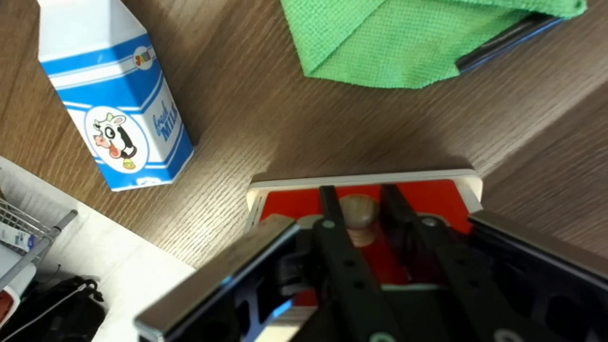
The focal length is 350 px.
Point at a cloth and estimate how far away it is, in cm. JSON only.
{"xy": [374, 43], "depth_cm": 18.2}
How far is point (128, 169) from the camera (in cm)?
19.3
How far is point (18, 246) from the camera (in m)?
1.159
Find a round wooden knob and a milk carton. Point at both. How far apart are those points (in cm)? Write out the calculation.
Round wooden knob: at (357, 204), depth ≈ 17.6 cm
Milk carton: at (96, 53), depth ≈ 16.2 cm
Offset across the image ≈ 14.3 cm
Depth offset = 17.6 - 16.2 = 1.4 cm
Distance = √(offset across the image² + depth offset²) = √(14.3² + 1.4²) = 14.4 cm
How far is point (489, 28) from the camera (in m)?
0.169
